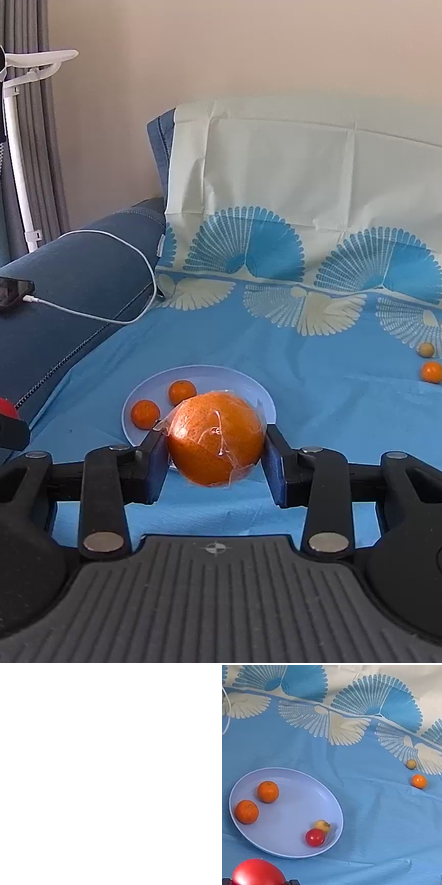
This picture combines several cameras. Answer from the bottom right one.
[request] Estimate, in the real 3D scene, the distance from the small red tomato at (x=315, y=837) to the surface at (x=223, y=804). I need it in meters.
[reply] I get 0.163 m.
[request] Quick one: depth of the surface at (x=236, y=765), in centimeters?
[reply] 50.3 cm or so.
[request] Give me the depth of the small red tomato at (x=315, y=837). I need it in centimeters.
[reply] Maybe 41.2 cm.
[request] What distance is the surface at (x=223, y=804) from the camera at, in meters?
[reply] Looks like 0.420 m.
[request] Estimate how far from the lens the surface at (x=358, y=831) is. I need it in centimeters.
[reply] Its depth is about 48.3 cm.
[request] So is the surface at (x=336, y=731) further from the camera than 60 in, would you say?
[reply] no
